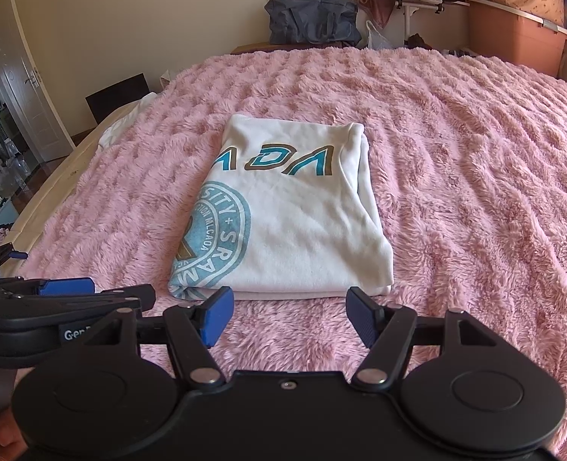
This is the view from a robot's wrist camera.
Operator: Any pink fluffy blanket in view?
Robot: Yes.
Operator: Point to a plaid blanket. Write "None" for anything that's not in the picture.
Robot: None
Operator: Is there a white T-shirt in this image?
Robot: Yes.
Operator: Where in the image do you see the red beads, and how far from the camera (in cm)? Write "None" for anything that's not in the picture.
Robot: None
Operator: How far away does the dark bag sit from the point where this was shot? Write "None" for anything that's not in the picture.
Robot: 123.7 cm.
